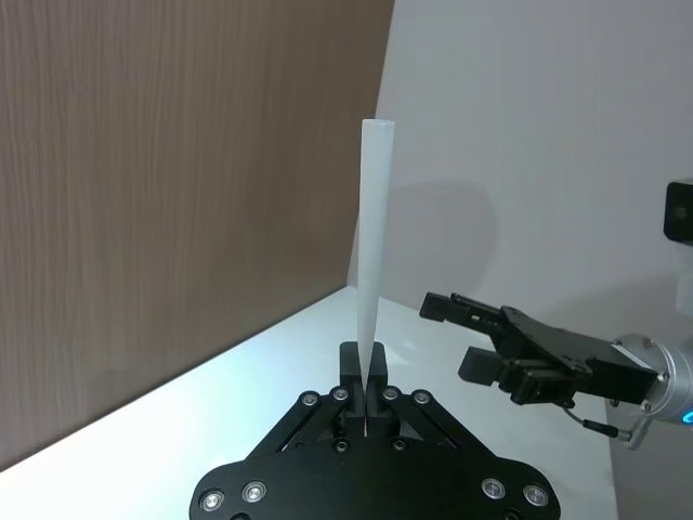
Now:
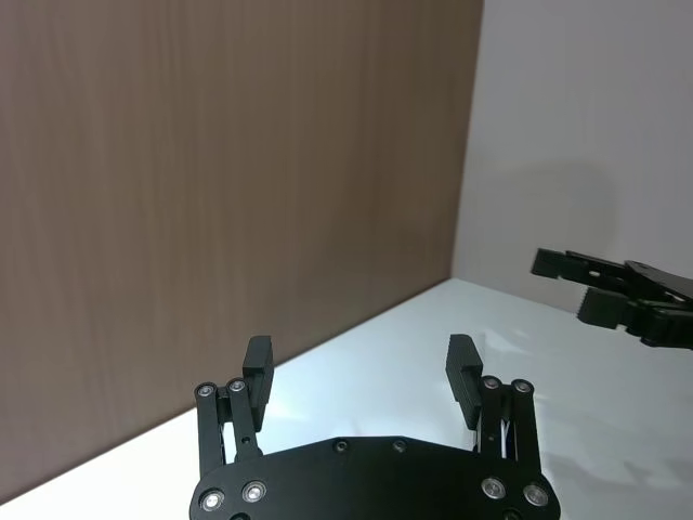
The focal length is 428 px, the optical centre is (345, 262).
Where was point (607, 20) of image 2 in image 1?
[500, 61]
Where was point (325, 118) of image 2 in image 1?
[227, 126]
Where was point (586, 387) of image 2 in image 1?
[463, 398]
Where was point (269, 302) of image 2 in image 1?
[155, 318]
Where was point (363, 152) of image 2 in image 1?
[266, 161]
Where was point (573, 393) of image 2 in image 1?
[452, 405]
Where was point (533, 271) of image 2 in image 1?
[422, 314]
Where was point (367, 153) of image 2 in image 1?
[270, 163]
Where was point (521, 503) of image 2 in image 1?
on the gripper
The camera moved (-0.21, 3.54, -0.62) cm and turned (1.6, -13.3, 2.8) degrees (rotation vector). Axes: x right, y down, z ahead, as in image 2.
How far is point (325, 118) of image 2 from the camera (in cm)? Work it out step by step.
Same point in image 1: (227, 126)
Lens distortion: small
With the camera's turn undone = (227, 126) rotated by (-1.6, 13.3, -2.8) degrees = (324, 147)
Disparity in y = 147 - 118 = 29 px
Pixels from centre = 147 - 262 = -115 px
Depth = (focal length · move down - pixels from centre · move ahead) / disparity = (428 · 3.54 - (-115) · (-0.62)) / 29 = (1515.12 - 71.3) / 29 = 1443.82 / 29 = 49.8 cm
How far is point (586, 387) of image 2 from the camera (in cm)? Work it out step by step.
Same point in image 1: (463, 398)
Lens distortion: small
With the camera's turn undone = (463, 398) rotated by (-1.6, 13.3, -2.8) degrees = (589, 417)
Disparity in y = 417 - 387 = 30 px
Pixels from centre = 417 - 262 = 155 px
Depth = (focal length · move down - pixels from centre · move ahead) / disparity = (428 · 3.54 - 155 · (-0.62)) / 30 = (1515.12 - (-96.1)) / 30 = 1611.22 / 30 = 53.7 cm
